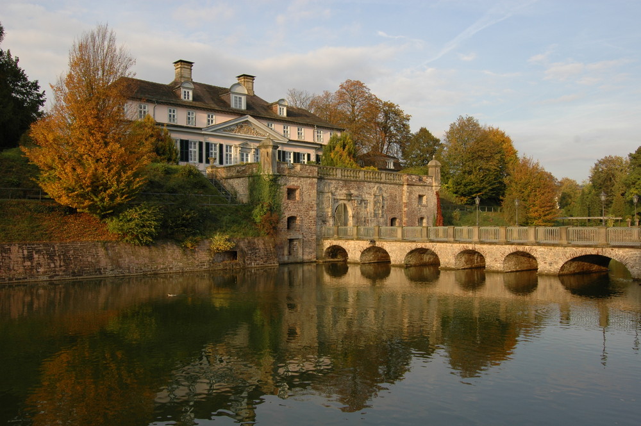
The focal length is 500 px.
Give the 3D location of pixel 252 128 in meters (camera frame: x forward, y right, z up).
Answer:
(45.91, -6.17, 7.72)

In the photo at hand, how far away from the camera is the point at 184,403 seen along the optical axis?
986cm

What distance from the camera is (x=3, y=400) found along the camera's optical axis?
986cm

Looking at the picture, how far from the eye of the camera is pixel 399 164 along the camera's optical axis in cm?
6800

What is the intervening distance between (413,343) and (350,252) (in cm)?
2124

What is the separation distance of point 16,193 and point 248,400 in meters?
25.3

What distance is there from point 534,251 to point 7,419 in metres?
24.2

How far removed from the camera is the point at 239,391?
10547 mm

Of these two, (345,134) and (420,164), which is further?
(420,164)

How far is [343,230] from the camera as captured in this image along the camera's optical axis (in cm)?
3659

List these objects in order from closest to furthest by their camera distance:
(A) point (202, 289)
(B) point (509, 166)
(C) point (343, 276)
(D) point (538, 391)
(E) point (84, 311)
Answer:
(D) point (538, 391)
(E) point (84, 311)
(A) point (202, 289)
(C) point (343, 276)
(B) point (509, 166)

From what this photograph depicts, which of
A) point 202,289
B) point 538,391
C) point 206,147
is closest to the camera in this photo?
point 538,391

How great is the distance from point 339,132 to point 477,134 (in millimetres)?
16507

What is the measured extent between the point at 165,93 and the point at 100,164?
60.1 feet

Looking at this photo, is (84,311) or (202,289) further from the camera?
(202,289)

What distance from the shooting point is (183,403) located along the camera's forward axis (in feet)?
32.3

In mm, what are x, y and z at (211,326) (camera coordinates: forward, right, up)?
(15891, -3433, -3584)

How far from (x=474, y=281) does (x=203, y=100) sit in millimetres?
30696

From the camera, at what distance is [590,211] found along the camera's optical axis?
6856 cm

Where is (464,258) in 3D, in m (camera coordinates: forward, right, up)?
(30.41, 8.70, -2.75)

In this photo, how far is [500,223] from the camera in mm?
54000

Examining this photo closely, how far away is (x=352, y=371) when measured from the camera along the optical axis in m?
11.8

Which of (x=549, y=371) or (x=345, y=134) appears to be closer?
(x=549, y=371)
